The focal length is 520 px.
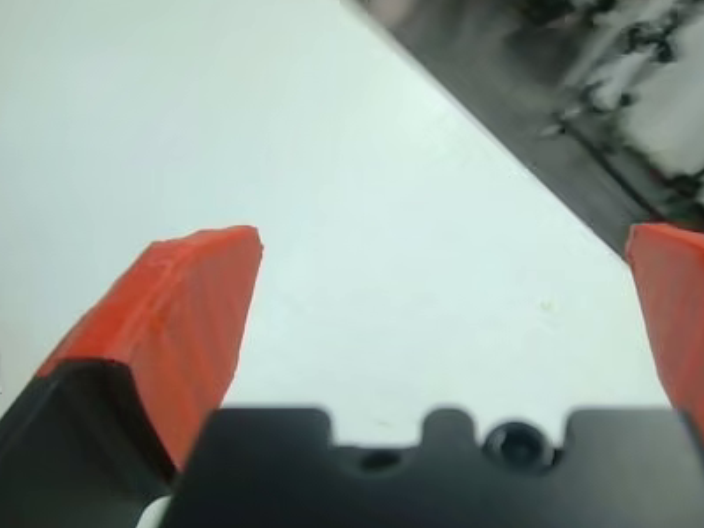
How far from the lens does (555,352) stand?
39.4 cm

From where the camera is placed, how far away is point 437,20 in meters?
2.861

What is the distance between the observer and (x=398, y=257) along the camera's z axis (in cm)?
38.6

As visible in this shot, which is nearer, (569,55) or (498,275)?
(498,275)

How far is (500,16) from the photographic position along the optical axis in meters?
3.319

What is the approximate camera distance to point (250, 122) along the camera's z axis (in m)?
0.416

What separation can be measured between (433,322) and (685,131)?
9.856 ft

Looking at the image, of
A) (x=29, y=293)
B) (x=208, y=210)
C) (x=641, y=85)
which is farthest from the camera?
(x=641, y=85)

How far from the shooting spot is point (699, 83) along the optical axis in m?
2.566

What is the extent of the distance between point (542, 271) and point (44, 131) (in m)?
0.377

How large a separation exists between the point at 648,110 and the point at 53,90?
312.9 centimetres

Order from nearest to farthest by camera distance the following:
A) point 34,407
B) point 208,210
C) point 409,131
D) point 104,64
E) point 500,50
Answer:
point 34,407, point 208,210, point 104,64, point 409,131, point 500,50

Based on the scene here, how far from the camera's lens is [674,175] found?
2.739 m

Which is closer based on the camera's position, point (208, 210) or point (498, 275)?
point (208, 210)

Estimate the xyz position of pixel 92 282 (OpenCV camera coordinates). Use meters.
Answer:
(-0.122, 0.009, 0.274)

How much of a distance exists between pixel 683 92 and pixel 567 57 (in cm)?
71.2

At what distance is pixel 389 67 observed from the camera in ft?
1.973

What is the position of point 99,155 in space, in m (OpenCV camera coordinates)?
(-0.142, -0.061, 0.331)

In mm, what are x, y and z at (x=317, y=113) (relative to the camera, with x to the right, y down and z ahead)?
(-28, -128, 466)

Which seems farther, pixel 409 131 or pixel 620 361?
pixel 409 131

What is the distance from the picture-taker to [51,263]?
10.77 inches

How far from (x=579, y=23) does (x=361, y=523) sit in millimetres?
3469

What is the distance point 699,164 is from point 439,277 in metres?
2.970
